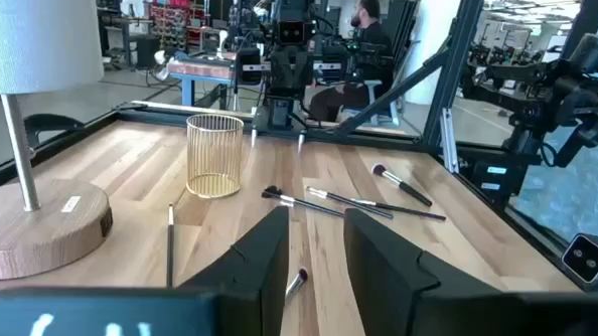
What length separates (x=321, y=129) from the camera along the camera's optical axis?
79.0 cm

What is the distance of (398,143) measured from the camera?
0.781 meters

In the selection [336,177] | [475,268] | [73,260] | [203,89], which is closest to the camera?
[73,260]

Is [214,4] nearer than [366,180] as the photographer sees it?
No

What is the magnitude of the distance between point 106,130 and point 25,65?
0.463 m

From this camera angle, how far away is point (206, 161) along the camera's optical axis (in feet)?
1.476

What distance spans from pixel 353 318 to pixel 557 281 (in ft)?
0.890

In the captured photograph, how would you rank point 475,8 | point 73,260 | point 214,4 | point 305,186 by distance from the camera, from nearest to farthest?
point 73,260, point 305,186, point 475,8, point 214,4

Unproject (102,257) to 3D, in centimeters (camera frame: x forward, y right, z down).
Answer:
(32.9, -20.2, 9.2)

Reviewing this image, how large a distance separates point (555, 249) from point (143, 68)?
17.551 feet

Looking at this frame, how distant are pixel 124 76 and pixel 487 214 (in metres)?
5.106

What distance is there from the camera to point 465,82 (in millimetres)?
815

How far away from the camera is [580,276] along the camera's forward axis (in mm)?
383

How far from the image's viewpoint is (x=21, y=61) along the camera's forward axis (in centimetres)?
23.0

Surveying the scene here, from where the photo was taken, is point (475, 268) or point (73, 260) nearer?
point (73, 260)

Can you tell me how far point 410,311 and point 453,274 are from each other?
1.1 centimetres

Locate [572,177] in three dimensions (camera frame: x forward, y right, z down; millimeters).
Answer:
(2559, 2137, 75)

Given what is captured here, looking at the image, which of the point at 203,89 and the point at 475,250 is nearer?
the point at 475,250

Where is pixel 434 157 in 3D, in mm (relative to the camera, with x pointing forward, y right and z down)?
(765, 316, -25)

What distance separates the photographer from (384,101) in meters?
0.748

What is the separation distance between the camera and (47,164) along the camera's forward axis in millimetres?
490

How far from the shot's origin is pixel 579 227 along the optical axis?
249.1 cm
